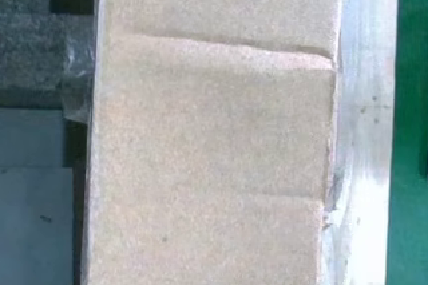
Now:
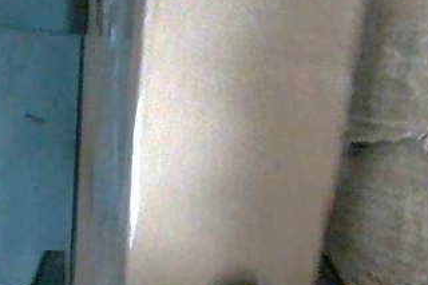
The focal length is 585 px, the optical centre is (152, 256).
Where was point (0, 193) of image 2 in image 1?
[25, 267]
